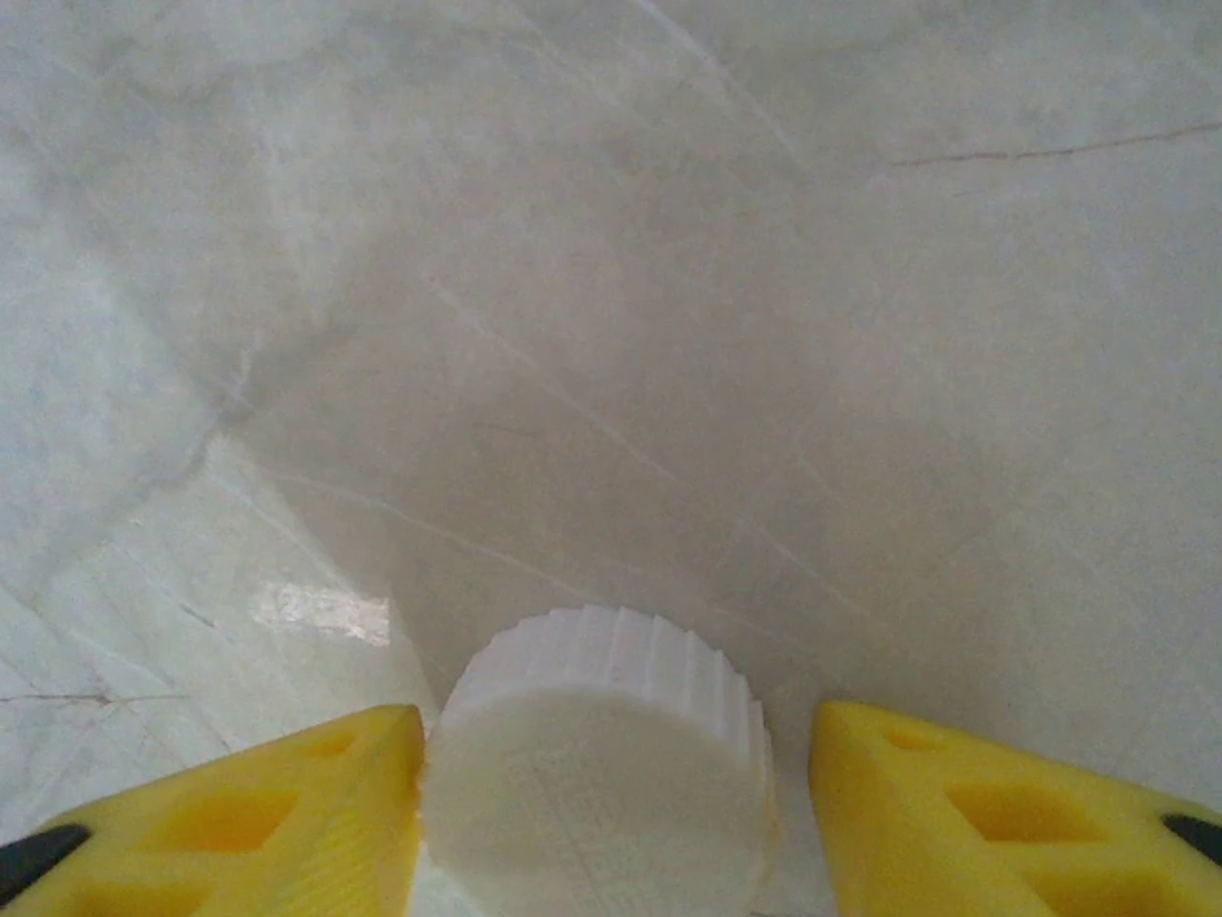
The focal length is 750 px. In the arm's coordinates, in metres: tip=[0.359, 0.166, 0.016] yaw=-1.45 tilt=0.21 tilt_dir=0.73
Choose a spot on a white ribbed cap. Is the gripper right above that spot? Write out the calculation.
White ribbed cap: pixel (598, 765)
Where the gripper would land: (614, 744)
Offset right in the image ≈ 0.000 m
Offset up in the image ≈ 0.006 m (as if seen from straight overhead; perspective puts the point's pixel below the landing spot)
Image right, in the arm's axes = (cos(yaw), sin(yaw)) = (cos(-1.45), sin(-1.45)) = (0.121, -0.993)
Image up, in the arm's axes = (-sin(yaw), cos(yaw)) = (0.993, 0.121)
Move = offset right × image right + offset up × image up = 0.000 × (0.121, -0.993) + 0.006 × (0.993, 0.121) = (0.006, 0.001) m
Target = tip + move = (0.359, 0.166) + (0.006, 0.001) = (0.365, 0.167) m
Length of the move = √(0.006² + 0.001²) = 0.006 m
Lined up (within 0.02 m)? 0.006 < 0.02, so yes
